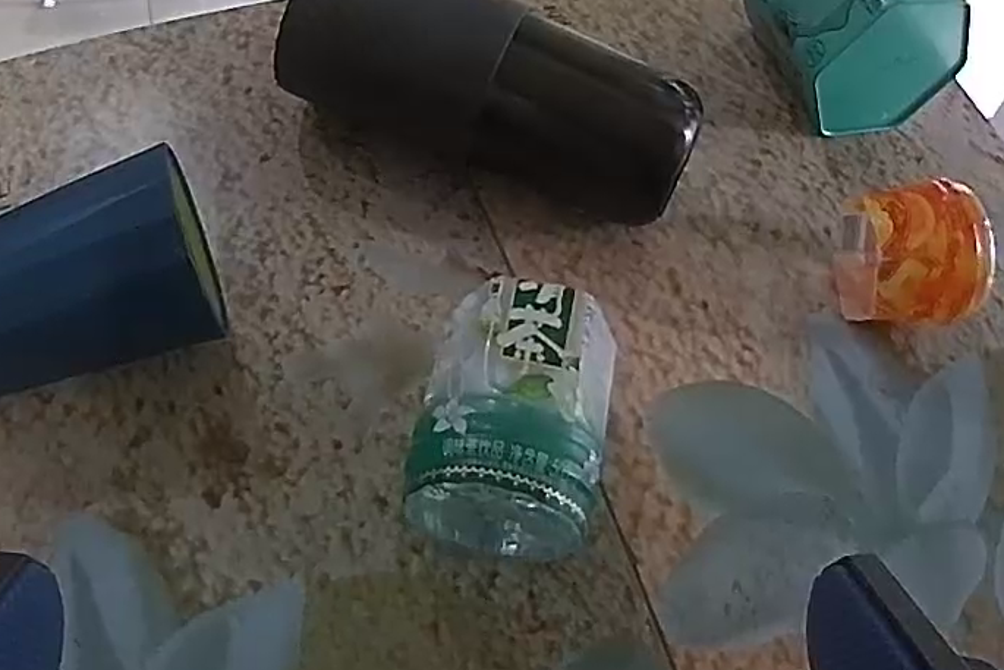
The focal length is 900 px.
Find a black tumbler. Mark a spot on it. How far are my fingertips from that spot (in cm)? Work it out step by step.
Where the fingertips would meet: pixel (446, 541), depth ≈ 13.1 cm
Black tumbler: pixel (484, 93), depth ≈ 35.5 cm
Forward = object depth - fingertip depth = 35.5 - 13.1 = 22.4 cm
Right of the fingertips ≈ 1.5 cm
Down from the fingertips ≈ -12.1 cm
Distance = √(forward² + right² + down²) = √(22.4² + 1.5² + (-12.1)²) = 25.5 cm
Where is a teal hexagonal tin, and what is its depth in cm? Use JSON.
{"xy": [849, 12], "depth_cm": 38.3}
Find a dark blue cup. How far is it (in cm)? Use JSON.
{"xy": [65, 292], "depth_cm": 29.5}
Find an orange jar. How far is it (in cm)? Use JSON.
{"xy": [915, 251], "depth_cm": 34.1}
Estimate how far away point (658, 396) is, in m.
0.36
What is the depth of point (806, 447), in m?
0.35
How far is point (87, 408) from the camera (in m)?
0.34
